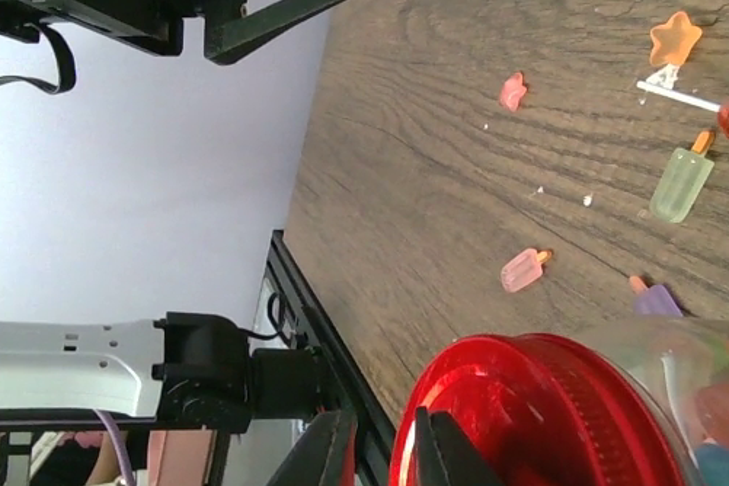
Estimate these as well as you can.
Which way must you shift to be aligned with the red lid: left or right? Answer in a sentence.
Aligning the TCP with the red lid requires a shift to the right.

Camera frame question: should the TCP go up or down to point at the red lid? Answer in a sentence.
In the gripper's camera frame, the direction toward the red lid is up.

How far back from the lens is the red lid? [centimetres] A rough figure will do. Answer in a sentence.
In camera coordinates, the red lid has a depth of 7cm.

